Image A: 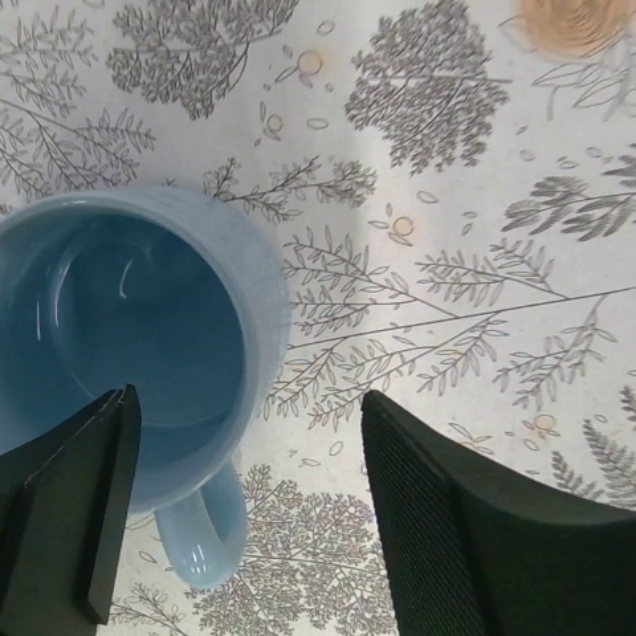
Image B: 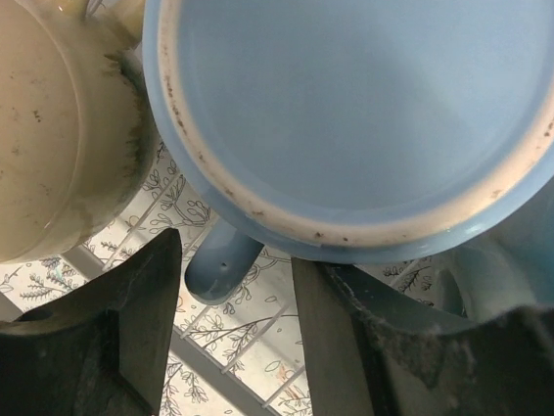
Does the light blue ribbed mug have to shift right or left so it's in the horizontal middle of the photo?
Left
